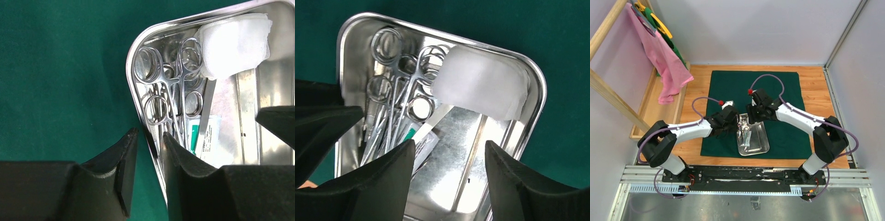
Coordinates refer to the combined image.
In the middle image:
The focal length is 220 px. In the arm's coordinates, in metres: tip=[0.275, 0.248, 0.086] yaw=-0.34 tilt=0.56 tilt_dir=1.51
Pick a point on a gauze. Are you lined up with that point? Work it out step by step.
Gauze: pixel (479, 83)
Where the gripper would land: (462, 117)
Error right in the image ≈ 0.016 m
Error up in the image ≈ 0.036 m
Image right, in the arm's axes = (cos(yaw), sin(yaw)) = (cos(-0.34), sin(-0.34)) = (0.943, -0.333)
Image up, in the arm's axes = (-sin(yaw), cos(yaw)) = (0.333, 0.943)
Move = error right · image right + error up · image up = 0.016 · (0.943, -0.333) + 0.036 · (0.333, 0.943) = (0.027, 0.029) m
Goal = tip + move = (0.275, 0.248) + (0.027, 0.029) = (0.302, 0.277) m
Distance to move = √(0.027² + 0.029²) = 0.040 m
Lined up (within 0.02 m)? 0.040 ≥ 0.02, so no
